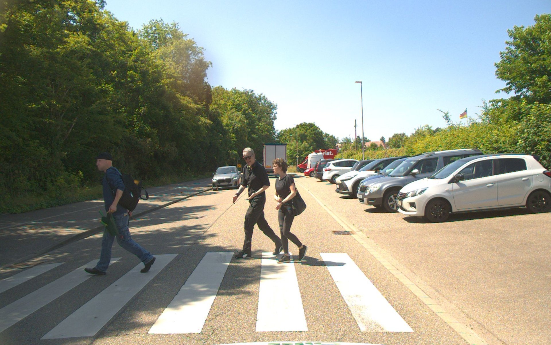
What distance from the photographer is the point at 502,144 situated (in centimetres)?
1745

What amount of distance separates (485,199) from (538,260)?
4.76 meters

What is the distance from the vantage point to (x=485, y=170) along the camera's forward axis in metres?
12.3

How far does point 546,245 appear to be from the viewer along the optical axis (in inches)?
301

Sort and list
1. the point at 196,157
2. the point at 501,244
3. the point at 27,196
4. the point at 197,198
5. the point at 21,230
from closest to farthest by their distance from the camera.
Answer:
the point at 501,244 → the point at 21,230 → the point at 27,196 → the point at 197,198 → the point at 196,157

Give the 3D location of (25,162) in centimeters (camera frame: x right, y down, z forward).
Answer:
(-1108, -32, 2020)

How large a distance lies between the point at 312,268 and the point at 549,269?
3229mm

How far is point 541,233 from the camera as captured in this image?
873 cm

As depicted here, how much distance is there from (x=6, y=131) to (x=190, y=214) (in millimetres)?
6936

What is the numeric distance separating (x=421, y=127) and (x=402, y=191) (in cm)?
1984

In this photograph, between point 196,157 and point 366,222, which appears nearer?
point 366,222

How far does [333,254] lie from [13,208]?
13275mm

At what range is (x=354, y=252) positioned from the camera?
331 inches

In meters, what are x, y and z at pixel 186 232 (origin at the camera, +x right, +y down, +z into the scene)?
(-2.24, 1.43, 11.05)

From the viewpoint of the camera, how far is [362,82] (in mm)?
42684

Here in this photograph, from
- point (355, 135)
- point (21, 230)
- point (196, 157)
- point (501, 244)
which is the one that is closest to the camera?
point (501, 244)

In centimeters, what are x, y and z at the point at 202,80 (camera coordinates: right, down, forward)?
(-1072, -1176, 6425)

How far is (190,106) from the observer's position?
47.6 m

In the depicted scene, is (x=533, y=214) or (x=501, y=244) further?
(x=533, y=214)

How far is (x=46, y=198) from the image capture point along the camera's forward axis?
1888cm

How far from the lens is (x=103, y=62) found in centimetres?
2916

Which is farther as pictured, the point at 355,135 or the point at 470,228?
the point at 355,135

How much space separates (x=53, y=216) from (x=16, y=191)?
4.74m
